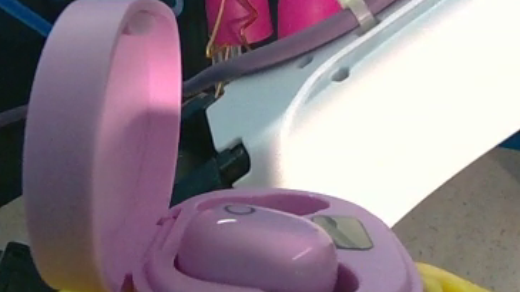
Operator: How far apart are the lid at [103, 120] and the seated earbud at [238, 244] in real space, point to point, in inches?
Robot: 0.9 in.
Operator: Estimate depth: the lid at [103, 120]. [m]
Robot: 0.058 m.
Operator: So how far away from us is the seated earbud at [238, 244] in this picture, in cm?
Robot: 6.8 cm.
